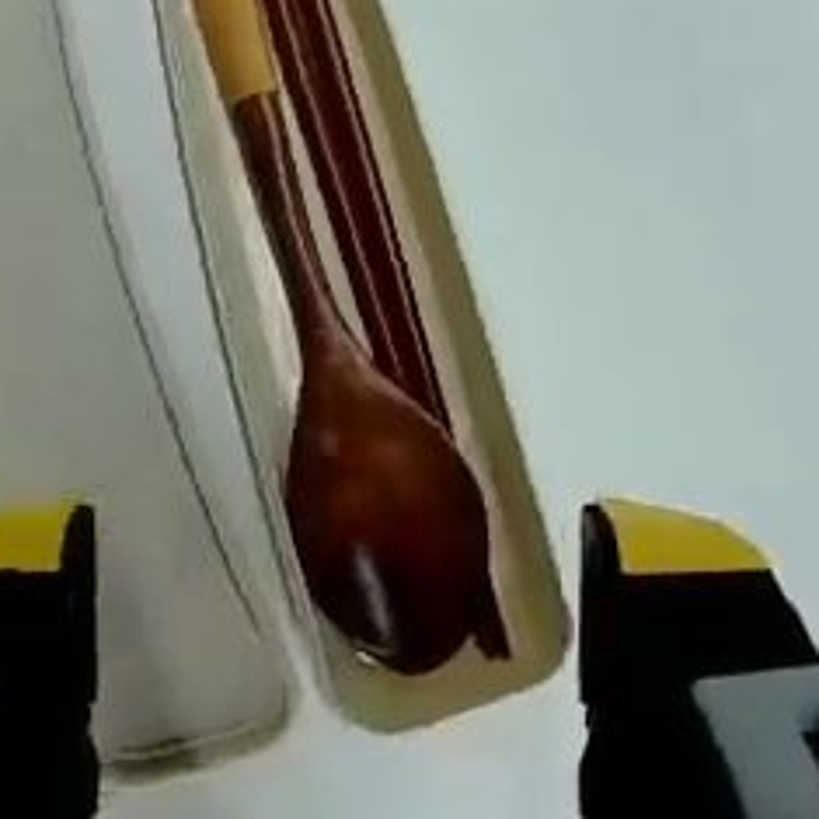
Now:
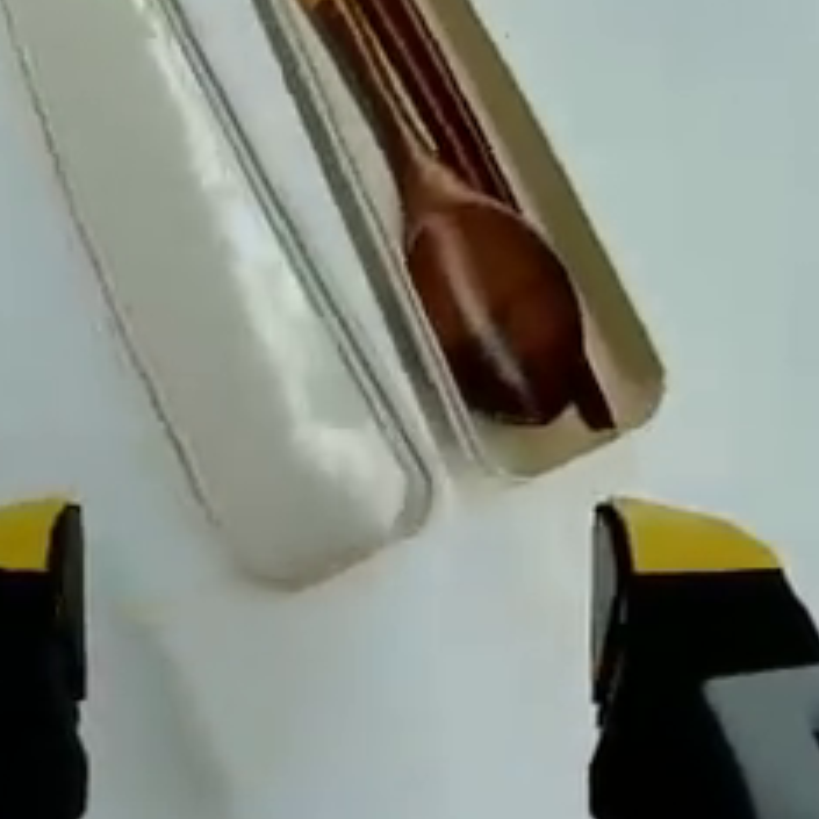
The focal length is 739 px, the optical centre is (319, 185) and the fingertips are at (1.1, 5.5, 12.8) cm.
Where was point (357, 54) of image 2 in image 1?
[277, 185]
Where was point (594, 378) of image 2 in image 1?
[494, 604]
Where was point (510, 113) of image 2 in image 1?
[445, 265]
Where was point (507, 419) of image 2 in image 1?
[375, 664]
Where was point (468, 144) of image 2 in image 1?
[394, 311]
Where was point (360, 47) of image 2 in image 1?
[282, 175]
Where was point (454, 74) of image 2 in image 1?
[392, 215]
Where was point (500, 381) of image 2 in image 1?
[371, 625]
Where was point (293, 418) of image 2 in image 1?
[145, 598]
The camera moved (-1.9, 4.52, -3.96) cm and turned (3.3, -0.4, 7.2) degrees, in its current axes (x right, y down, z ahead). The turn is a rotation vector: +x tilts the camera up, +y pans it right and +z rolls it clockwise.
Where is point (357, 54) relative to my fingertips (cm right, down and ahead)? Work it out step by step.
In image 1: (277, 185)
Lens distortion: small
Without the rotation = (277, 185) rotated by (-3.3, 0.4, -7.2) degrees = (285, 232)
Shift in y = 232 − 54 = 178 px
Pixels from centre = 232 − 185 = 47 px
Depth = (focal length × move down − pixels from centre × move ahead) / shift = (739 × 4.52 − 47 × (-3.96)) / 178 = (3340.28 − (-186.12)) / 178 = 3526.4 / 178 = 19.8 cm
Right of the camera = (x − centre x) × depth / focal length = (357 − 319) × 19.8 / 739 = 1.0 cm
Down from the camera = (y − centre y) × depth / focal length = (54 − 185) × 19.8 / 739 = -3.5 cm
Offset = (right, down, depth) − fingertips = (1.0, -3.5, 19.8) − (1.1, 5.5, 12.8) = (-0.1, -9.0, 7.0) cm
Between the fingers? no
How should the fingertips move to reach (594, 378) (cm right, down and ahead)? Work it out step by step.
In image 1: (494, 604)
Lens distortion: too large to triangulate
Depth by eye ≈ 15.9 cm
Right of the camera ≈ 6.4 cm
Down from the camera ≈ 4.5 cm
Offset = (right, down, depth) − fingertips = (6.4, 4.5, 15.9) − (1.1, 5.5, 12.8) = (5.3, -1.0, 3.1) cm
Between the fingers? no
